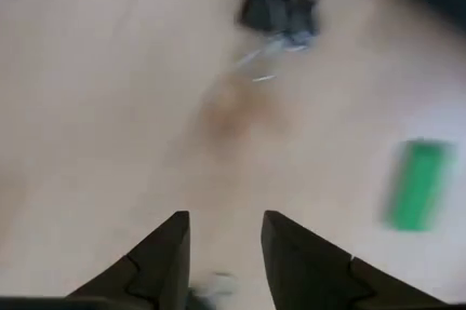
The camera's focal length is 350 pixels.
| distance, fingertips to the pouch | not found |
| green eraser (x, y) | [421, 184] |
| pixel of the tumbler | no tumbler in this image |
